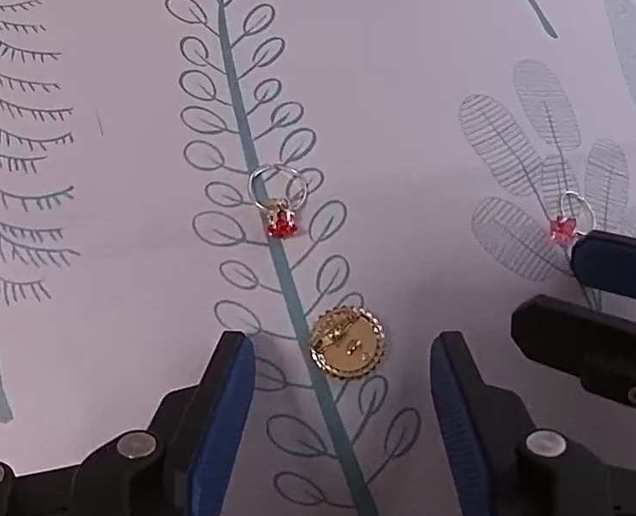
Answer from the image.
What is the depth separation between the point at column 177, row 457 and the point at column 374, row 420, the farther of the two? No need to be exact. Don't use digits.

seven centimetres

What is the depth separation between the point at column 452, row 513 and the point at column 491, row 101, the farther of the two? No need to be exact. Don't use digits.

four centimetres

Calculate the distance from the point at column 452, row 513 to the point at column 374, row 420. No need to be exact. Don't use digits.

four centimetres

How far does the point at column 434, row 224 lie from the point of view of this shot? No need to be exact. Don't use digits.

sixteen centimetres

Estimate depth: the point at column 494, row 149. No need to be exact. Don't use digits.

eighteen centimetres

